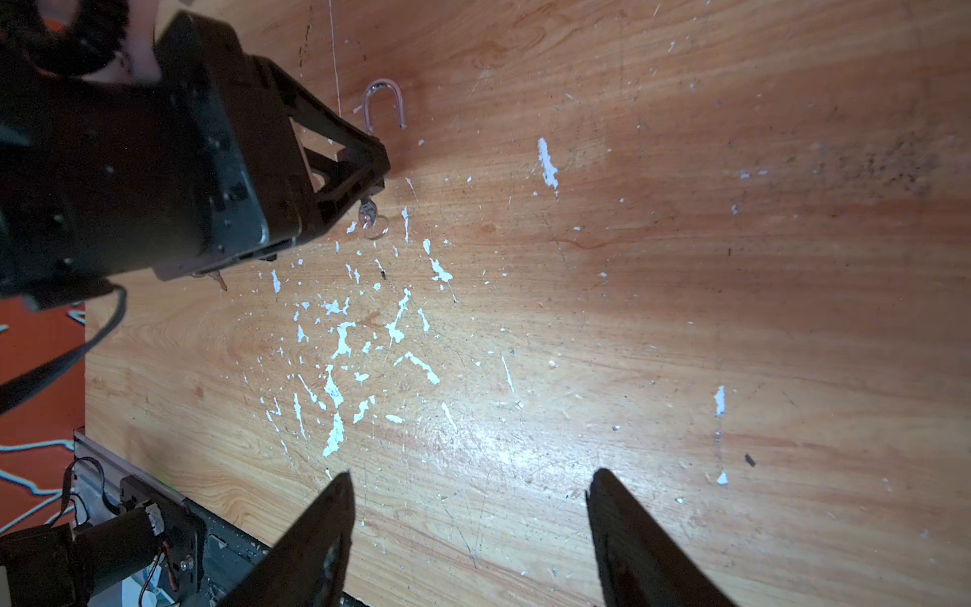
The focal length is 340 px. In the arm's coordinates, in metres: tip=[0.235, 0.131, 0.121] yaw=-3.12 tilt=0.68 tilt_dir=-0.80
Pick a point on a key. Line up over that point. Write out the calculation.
Key: at (365, 213)
Where the gripper would land: (565, 392)
Offset right in the image ≈ -0.133 m
Offset up in the image ≈ 0.106 m
Image right, in the arm's axes = (cos(yaw), sin(yaw)) = (cos(-3.12), sin(-3.12)) = (-1.000, -0.022)
Image up, in the arm's axes = (-sin(yaw), cos(yaw)) = (0.022, -1.000)
Move = offset right × image right + offset up × image up = -0.133 × (-1.000, -0.022) + 0.106 × (0.022, -1.000) = (0.135, -0.103) m
Goal = tip + move = (0.235, 0.131) + (0.135, -0.103) = (0.370, 0.028) m
Distance to move = √(0.135² + (-0.103)²) = 0.170 m
Already lined up (within 0.02 m)? 0.170 ≥ 0.02, so no
